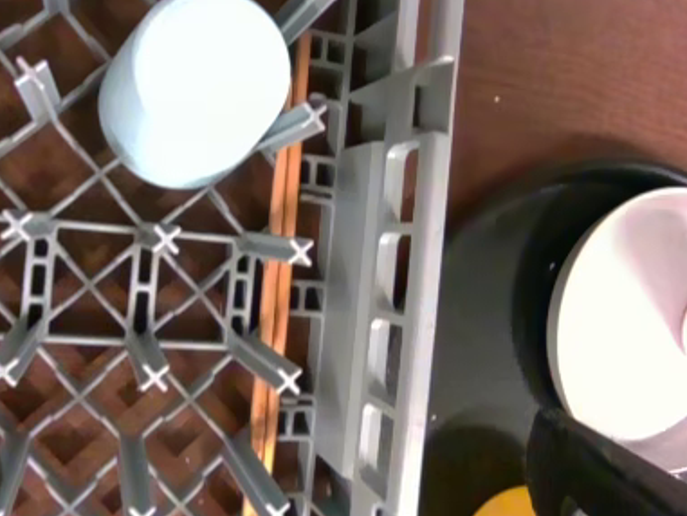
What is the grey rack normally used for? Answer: Drying dishes
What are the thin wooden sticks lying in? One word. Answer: Rack
Which is the more distant of pixel 260,455 and pixel 202,143? Answer: pixel 260,455
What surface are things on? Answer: They are on a reddish-brown wooden surface.
How long would a straight line from pixel 260,455 to the blue cup at 195,83 be? Don't use digits. Answer: nineteen centimetres
Estimate depth: the blue cup at 195,83. Don't use digits. Answer: twenty centimetres
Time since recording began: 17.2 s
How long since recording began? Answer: It has been 17.2 s since recording began.
Pixel 565,421 is how far from the camera? Don't use digits. Answer: nine centimetres
